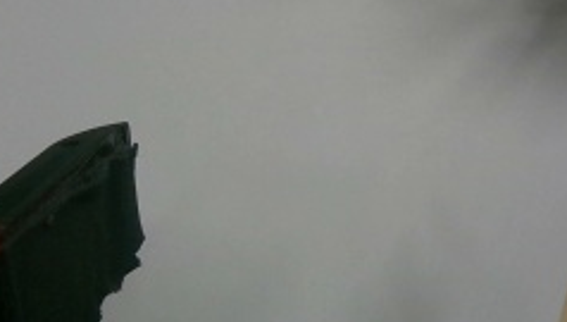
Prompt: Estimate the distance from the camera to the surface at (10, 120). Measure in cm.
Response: 20.1

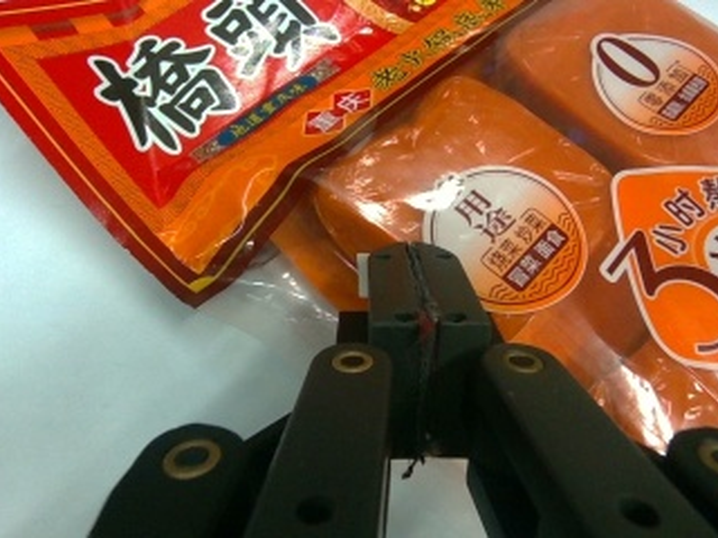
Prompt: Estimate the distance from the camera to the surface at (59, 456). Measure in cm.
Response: 10.2

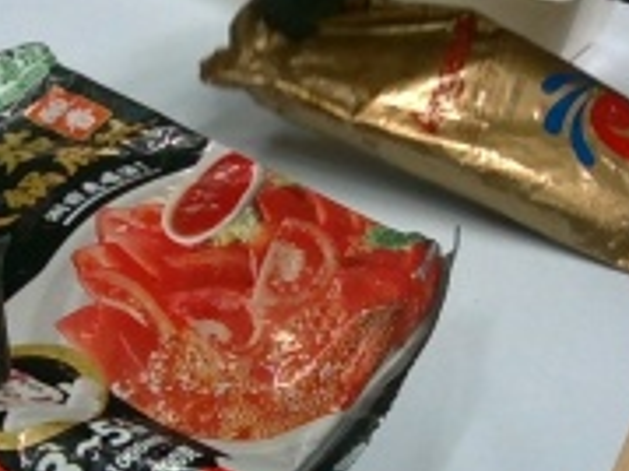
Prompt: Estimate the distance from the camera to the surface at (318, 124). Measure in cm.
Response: 29.8

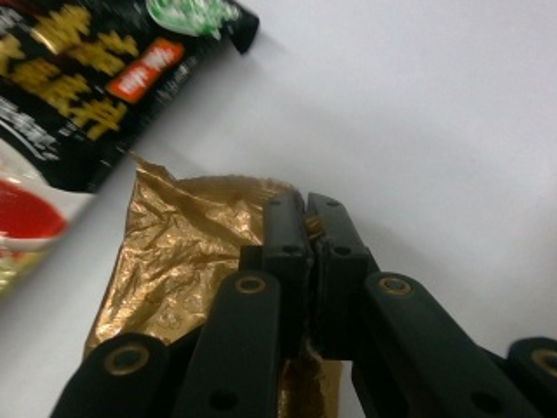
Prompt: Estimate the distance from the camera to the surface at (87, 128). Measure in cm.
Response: 13.6

